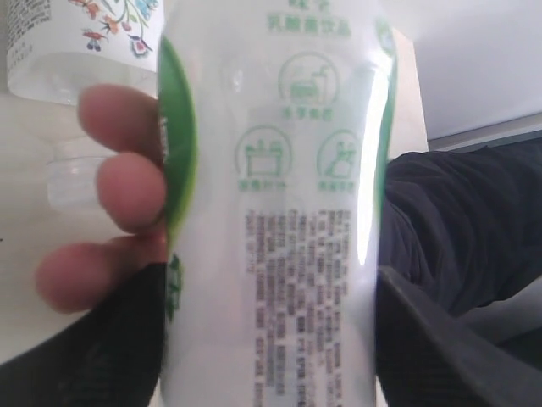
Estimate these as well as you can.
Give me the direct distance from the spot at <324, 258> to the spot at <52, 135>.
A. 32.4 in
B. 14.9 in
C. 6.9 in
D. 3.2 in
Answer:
C.
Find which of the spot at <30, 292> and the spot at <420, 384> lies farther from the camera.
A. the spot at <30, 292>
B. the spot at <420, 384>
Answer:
A.
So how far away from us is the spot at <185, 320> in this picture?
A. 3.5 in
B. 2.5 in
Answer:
A.
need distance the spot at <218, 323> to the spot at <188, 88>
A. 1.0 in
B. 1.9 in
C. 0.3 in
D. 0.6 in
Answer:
B.
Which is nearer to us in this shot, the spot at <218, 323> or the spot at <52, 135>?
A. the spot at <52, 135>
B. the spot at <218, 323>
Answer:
B.
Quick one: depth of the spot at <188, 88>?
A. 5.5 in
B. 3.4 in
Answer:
B.
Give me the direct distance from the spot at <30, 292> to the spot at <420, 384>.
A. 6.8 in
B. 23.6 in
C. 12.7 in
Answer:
A.
